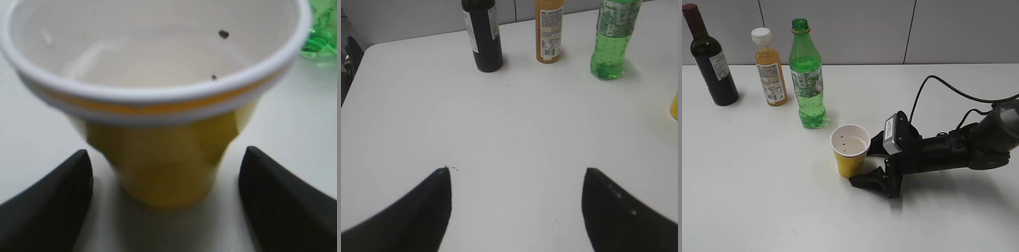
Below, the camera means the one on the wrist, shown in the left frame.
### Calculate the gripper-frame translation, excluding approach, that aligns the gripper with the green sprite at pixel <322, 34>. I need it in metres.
Move the gripper 0.106 m right and 0.051 m up.

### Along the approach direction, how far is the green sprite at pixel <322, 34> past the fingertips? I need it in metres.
That'd be 0.080 m.

